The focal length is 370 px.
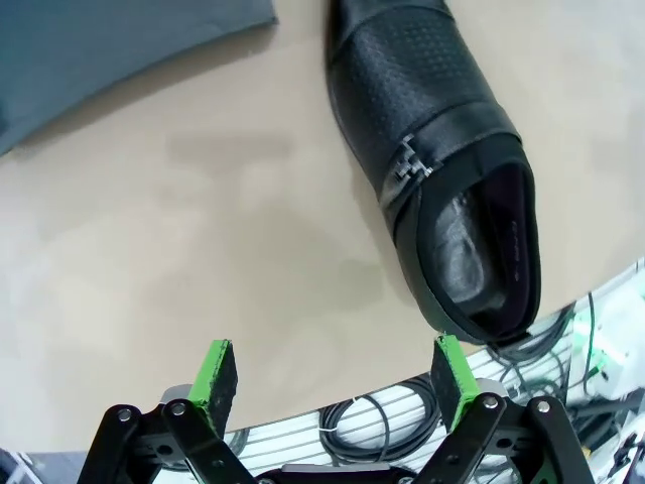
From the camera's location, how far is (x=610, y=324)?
17.91 inches

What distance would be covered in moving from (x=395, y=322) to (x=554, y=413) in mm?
197

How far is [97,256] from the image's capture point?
0.779 feet

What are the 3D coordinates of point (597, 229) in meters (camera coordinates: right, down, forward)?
(0.265, -0.015, 0.281)

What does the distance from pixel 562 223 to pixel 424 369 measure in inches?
7.05

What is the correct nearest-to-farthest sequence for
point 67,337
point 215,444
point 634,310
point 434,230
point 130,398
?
1. point 215,444
2. point 434,230
3. point 67,337
4. point 130,398
5. point 634,310

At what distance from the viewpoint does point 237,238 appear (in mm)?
247

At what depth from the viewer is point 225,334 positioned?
0.868 ft

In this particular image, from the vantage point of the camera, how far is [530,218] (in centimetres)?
17.9

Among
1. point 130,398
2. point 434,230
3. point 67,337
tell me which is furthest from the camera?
point 130,398

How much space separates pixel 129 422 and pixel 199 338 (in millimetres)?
184

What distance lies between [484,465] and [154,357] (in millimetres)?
607

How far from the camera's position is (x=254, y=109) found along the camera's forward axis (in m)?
0.226

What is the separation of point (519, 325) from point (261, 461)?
1.486ft

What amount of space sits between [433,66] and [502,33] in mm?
120

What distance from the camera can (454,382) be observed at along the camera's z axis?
0.108 meters

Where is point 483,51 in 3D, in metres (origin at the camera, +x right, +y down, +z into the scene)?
(0.122, -0.146, 0.230)

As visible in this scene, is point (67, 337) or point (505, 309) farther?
point (67, 337)

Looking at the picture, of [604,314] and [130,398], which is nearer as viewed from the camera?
[130,398]

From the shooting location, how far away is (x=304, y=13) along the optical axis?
8.33 inches

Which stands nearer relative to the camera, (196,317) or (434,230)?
(434,230)

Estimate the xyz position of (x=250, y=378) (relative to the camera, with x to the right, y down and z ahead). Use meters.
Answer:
(-0.058, 0.108, 0.277)

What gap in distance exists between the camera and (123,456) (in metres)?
0.075
